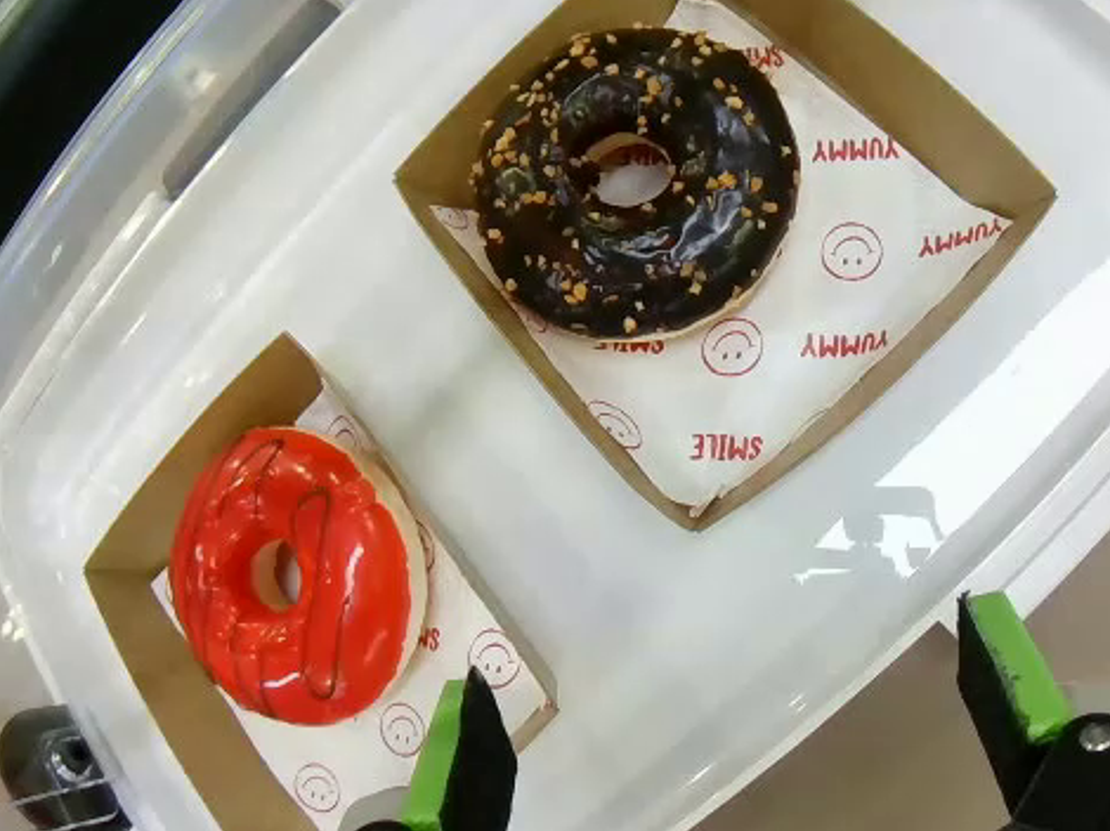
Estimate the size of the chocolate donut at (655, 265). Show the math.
Physical size ≈ 8.8 cm
Edges: (477, 199), (796, 163)
Size in pixels = sqrt((796 - 477)^2 + (199 - 163)^2) = 321 px
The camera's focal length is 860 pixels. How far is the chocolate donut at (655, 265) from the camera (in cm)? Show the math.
Distance = focal length * physical size / size in pixels = 860 * 8.8 / 321 = 23.6 cm
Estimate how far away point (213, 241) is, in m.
0.288
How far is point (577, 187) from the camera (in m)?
0.226
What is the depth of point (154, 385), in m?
0.290
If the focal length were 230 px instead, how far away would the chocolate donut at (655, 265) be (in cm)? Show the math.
Distance = focal length * physical size / size in pixels = 230 * 8.8 / 321 = 6.3 cm
